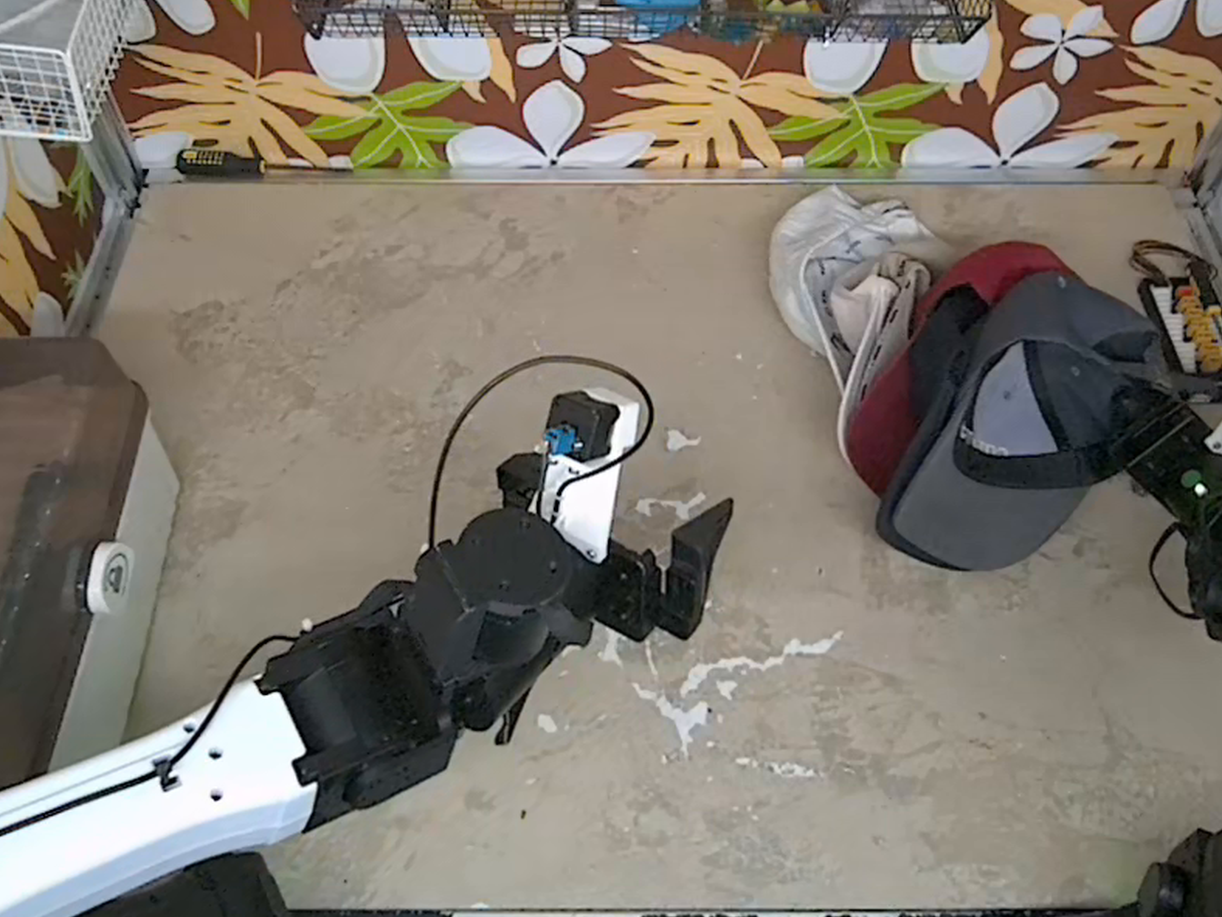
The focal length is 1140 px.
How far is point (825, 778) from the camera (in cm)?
84.7
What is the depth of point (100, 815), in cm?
47.4
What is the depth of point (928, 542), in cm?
93.5
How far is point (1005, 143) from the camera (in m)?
1.249
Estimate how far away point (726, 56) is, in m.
1.159
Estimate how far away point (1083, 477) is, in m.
0.932
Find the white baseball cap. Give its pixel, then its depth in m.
(842, 262), 1.137 m
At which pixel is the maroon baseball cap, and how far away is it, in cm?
(892, 397), 94.2 cm
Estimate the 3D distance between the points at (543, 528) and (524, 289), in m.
0.594
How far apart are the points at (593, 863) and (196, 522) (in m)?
0.435
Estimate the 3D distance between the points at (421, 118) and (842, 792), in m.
0.775
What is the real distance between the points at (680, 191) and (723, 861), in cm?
66.5
